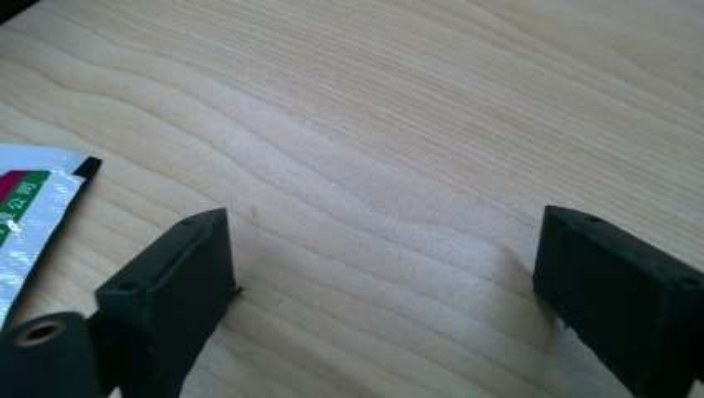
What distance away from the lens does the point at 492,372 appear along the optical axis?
0.090m

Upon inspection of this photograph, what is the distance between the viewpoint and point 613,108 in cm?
13.1

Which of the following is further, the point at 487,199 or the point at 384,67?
the point at 384,67

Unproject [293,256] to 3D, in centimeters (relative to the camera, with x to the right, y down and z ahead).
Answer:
(-1.7, 1.7, 10.5)

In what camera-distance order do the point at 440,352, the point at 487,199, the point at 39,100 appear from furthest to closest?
1. the point at 39,100
2. the point at 487,199
3. the point at 440,352

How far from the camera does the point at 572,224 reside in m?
0.075

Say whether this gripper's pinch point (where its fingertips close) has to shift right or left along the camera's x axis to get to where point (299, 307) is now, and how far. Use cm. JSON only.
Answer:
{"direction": "left", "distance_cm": 2.3}

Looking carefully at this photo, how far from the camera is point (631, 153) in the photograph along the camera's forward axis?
0.400 ft

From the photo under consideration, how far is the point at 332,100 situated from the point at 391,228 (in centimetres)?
5.5

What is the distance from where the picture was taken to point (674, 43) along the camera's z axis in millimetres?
147

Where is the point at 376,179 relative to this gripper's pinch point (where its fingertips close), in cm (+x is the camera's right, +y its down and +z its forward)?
(-0.1, -1.3, 0.5)

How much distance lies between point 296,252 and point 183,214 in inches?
1.50

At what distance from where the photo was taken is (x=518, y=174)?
11.8 centimetres

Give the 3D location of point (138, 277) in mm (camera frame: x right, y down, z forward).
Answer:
(-35, 13, 58)

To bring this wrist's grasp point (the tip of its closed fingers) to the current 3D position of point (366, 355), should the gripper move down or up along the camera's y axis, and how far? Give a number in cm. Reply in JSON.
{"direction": "down", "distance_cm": 3.4}

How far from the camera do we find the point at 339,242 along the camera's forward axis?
0.351ft

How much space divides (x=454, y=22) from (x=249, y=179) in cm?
11.0

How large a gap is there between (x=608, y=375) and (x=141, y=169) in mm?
147

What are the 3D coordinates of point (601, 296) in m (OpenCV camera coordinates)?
(0.047, 0.018, 0.068)

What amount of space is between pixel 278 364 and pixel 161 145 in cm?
8.3

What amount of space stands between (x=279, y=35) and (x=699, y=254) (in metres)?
0.163

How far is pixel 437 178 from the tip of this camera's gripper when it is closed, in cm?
2.4

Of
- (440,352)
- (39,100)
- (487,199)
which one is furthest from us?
(39,100)

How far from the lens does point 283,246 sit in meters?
0.106

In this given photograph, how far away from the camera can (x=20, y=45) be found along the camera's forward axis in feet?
0.486

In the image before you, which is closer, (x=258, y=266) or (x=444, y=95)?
(x=258, y=266)
